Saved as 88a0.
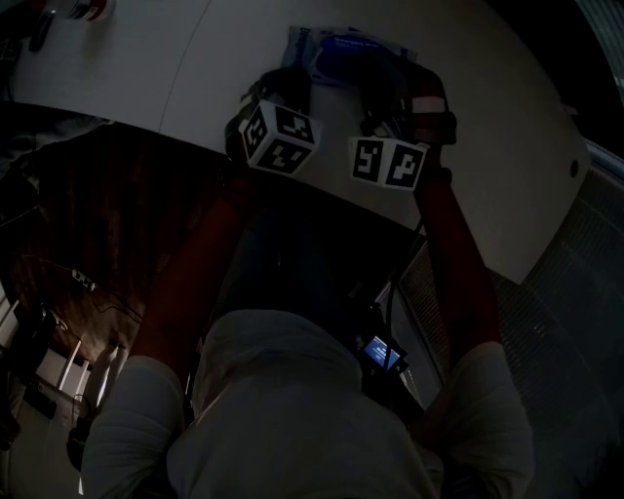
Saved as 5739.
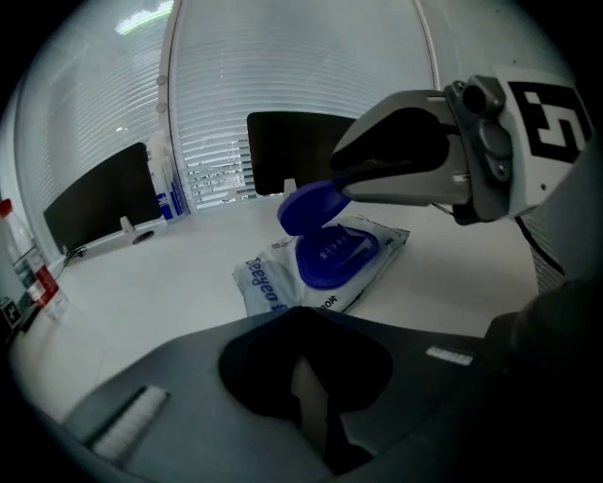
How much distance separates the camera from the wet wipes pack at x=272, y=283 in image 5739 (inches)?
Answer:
It's 5.5 inches away.
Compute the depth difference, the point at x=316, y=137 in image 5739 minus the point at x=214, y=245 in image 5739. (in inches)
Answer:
It's 5.7 inches farther away.
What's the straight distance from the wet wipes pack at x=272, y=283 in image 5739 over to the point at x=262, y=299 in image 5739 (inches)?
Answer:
About 0.7 inches apart.
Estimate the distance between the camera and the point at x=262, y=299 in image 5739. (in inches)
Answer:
Estimated at 5.2 inches.
